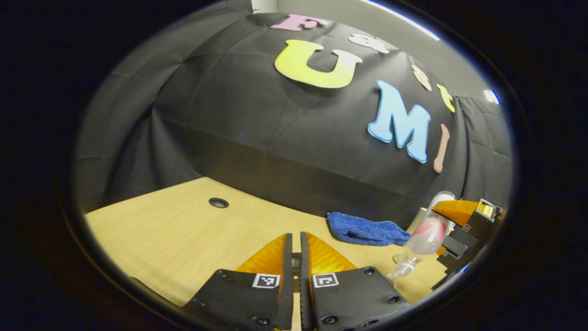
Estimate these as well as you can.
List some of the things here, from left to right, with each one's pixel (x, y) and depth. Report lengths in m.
- blue cloth: [345, 228], 0.370 m
- blue letter M: [392, 108], 0.450 m

